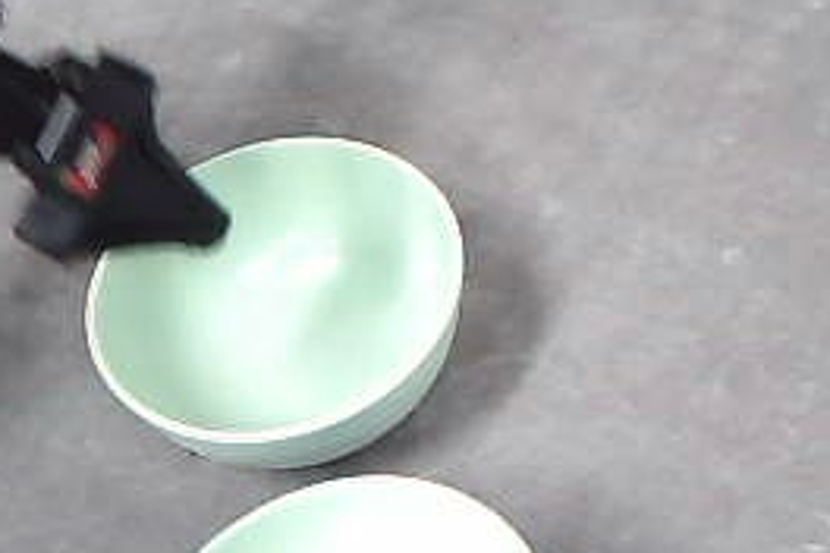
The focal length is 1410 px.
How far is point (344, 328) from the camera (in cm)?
53.6
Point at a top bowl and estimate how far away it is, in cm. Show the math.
Location: (287, 340)
Edge pixels: (162, 425), (420, 176)
Span in pixels = √((420 − 162)² + (425 − 176)²) = 359 px
True span ≈ 12.9 cm
Depth = focal length × true span / span in pixels = 1410 × 12.9 / 359 = 50.7 cm
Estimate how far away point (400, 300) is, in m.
0.52
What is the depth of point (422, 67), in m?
0.62
